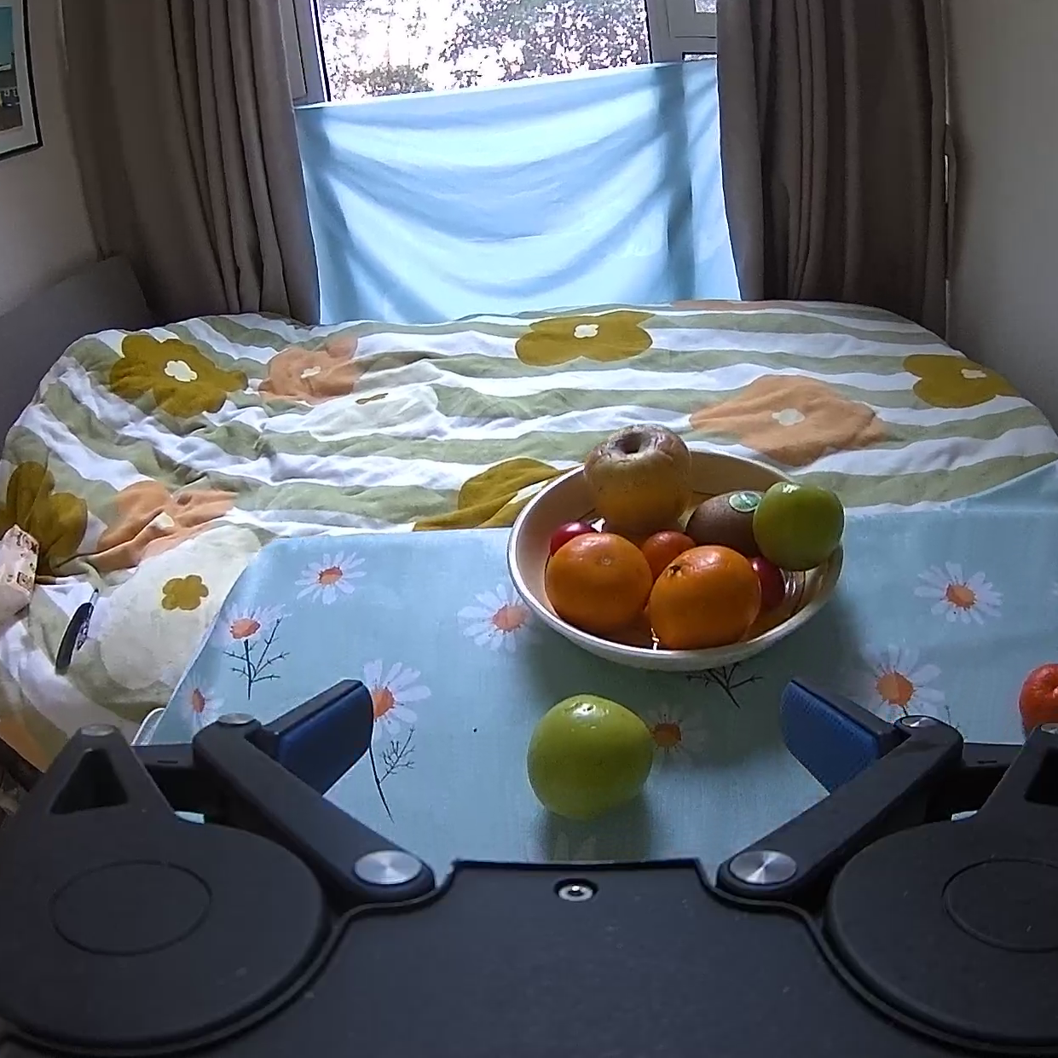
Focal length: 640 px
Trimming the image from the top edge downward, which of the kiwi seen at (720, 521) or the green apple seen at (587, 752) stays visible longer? the green apple
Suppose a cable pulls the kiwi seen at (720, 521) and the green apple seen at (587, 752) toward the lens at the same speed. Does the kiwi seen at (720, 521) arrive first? no
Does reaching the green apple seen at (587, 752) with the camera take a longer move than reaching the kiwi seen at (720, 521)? no
